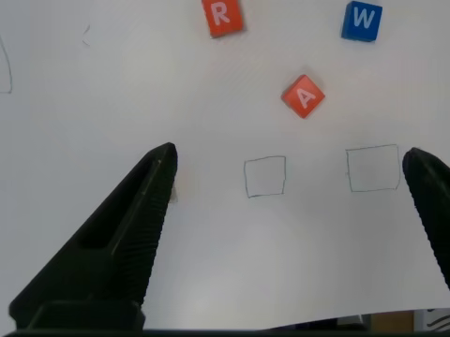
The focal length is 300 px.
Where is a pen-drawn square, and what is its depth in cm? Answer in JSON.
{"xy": [373, 162], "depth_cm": 32.3}
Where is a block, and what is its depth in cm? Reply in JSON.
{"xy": [365, 22], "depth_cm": 27.4}
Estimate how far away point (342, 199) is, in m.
0.329
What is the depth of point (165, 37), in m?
0.272
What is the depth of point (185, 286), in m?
0.331
